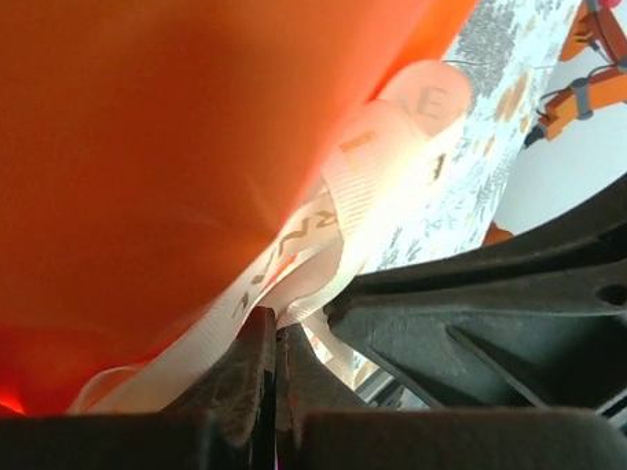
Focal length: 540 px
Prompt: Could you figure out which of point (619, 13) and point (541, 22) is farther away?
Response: Point (619, 13) is deeper.

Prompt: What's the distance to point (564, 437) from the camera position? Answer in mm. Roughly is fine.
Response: Its depth is about 33 millimetres.

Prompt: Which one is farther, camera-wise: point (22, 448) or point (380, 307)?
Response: That would be point (380, 307).

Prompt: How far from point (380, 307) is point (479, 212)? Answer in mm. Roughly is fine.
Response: 460 millimetres

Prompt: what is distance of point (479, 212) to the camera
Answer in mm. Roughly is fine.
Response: Somewhere near 592 millimetres.

